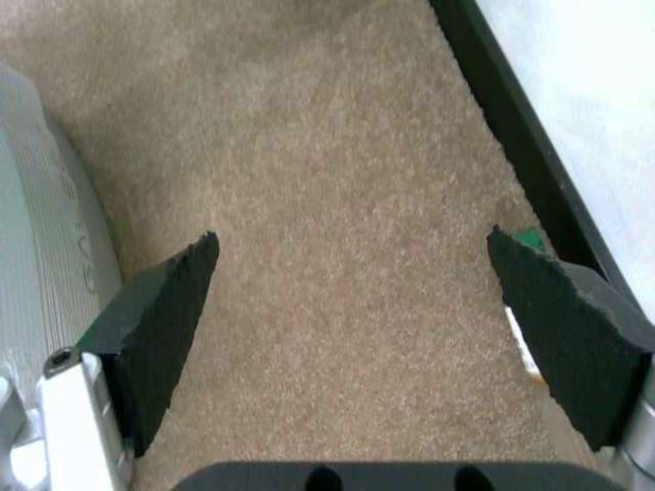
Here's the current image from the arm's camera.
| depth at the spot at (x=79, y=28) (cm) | 42.8 |
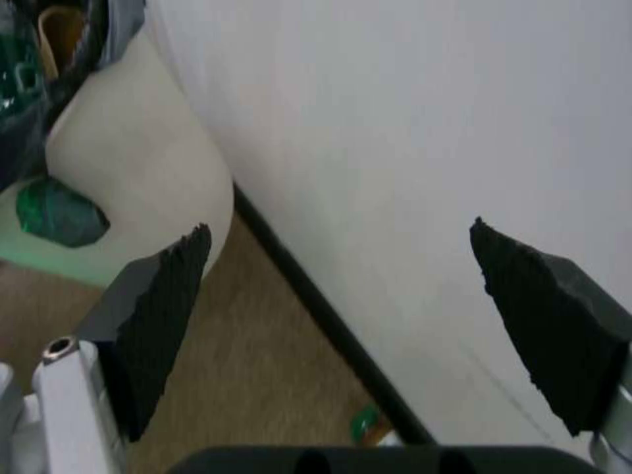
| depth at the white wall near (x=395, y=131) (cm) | 27.2 |
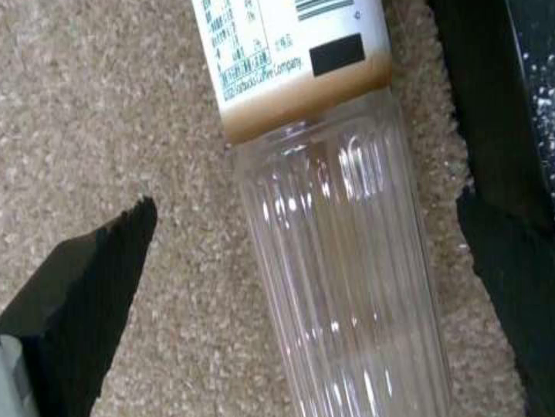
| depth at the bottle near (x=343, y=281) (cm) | 11.1 |
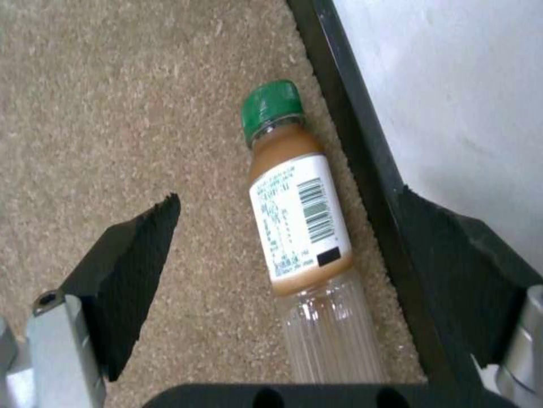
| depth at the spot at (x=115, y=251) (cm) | 8.8 |
